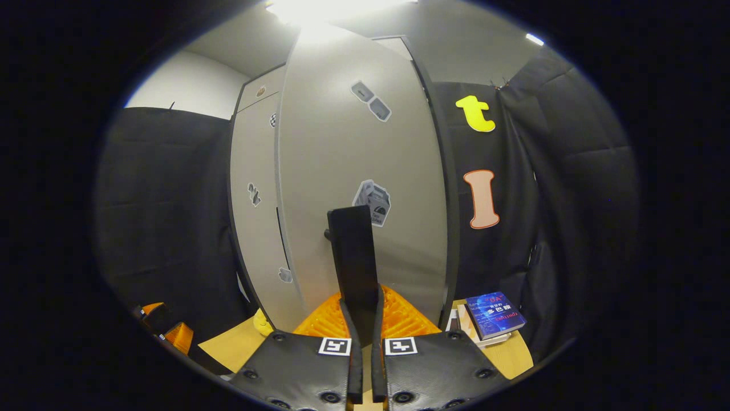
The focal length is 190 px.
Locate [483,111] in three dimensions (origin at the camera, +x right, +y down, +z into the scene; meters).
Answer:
(0.408, -0.390, 0.447)

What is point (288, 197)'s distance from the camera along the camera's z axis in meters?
0.15

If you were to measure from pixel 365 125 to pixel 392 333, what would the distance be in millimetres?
176

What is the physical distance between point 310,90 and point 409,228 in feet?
0.60

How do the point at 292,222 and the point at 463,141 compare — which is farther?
the point at 463,141

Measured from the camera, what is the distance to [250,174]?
0.17 m

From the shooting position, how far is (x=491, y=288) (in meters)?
0.49

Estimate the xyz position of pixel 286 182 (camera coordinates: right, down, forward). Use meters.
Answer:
(-0.069, -0.026, 0.146)

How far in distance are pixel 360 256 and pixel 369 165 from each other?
0.08m

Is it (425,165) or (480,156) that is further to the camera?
(480,156)

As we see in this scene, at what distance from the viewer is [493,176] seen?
0.47 m

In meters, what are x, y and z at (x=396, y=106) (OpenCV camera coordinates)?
(0.030, -0.114, 0.149)

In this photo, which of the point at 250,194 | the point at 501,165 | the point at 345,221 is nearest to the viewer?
the point at 345,221

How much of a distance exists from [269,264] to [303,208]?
9.3cm

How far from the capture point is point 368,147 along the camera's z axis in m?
0.15

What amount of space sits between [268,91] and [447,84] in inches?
24.95

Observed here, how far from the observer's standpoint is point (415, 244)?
0.521ft

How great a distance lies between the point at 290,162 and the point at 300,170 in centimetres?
1.4

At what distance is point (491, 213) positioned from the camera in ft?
1.60

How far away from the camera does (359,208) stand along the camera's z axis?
0.13 m

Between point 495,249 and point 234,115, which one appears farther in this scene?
point 495,249

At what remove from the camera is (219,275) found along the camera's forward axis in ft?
1.27

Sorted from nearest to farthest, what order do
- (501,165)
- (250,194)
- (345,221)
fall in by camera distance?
(345,221), (250,194), (501,165)
